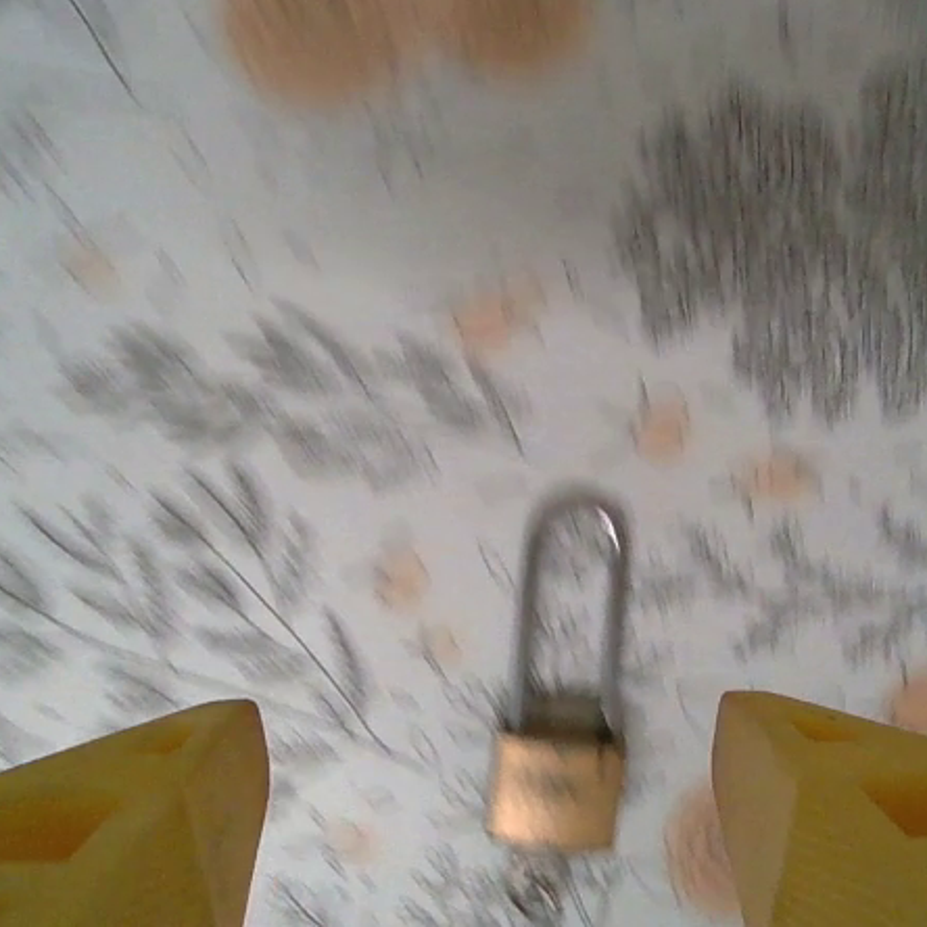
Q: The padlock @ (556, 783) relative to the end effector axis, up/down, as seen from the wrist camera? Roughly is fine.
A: down: 3 in
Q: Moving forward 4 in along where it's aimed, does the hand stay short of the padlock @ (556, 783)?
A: no
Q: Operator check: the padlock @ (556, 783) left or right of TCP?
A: right
